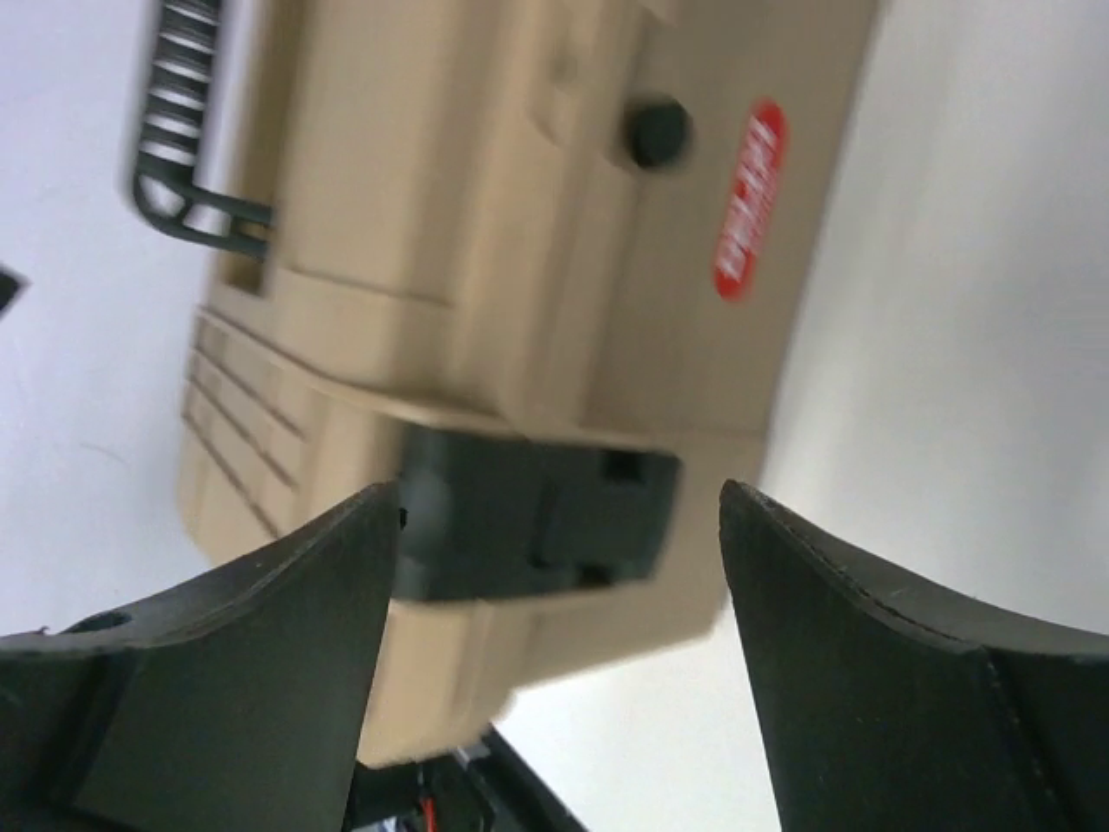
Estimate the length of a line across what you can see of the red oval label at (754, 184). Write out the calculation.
Physical size ≈ 8.0 cm
Edges: (728, 298), (774, 102)
Size in the image = √((774 − 728)² + (298 − 102)²) = 201 px
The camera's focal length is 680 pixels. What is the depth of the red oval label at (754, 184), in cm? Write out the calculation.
Depth = focal length × physical size ÷ size in the image = 680 × 8.0 ÷ 201 = 27.1 cm
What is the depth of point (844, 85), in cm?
30.1
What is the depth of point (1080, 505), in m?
0.229
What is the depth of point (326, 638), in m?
0.105
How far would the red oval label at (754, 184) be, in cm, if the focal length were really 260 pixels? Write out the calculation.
Depth = focal length × physical size ÷ size in the image = 260 × 8.0 ÷ 201 = 10.3 cm
